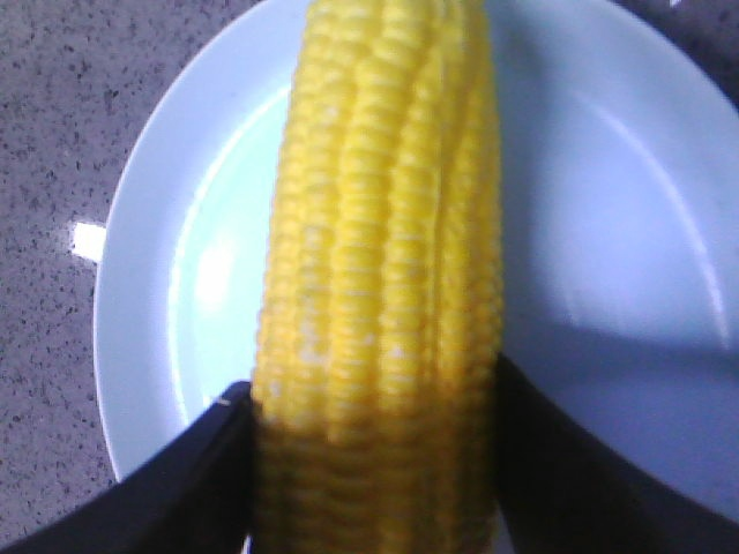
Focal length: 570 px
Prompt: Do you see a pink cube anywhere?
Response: nope

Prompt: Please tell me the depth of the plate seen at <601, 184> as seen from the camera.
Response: about 0.122 meters

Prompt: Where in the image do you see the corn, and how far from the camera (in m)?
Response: <381, 289>, 0.093 meters

